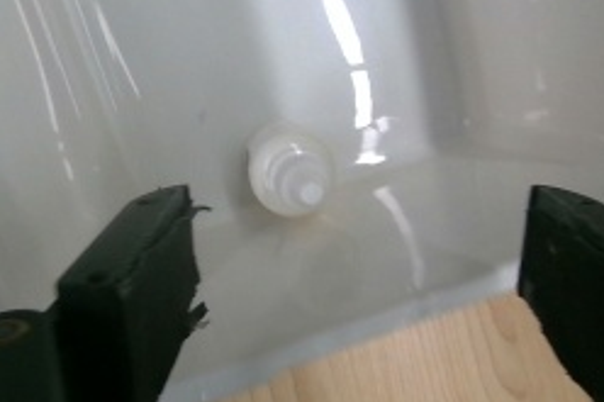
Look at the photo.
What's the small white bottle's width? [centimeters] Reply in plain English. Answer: roughly 3.5 cm
